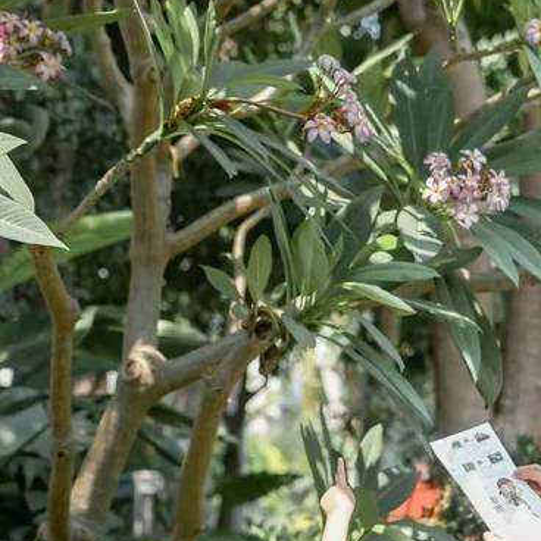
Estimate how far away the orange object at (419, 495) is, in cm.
590.2
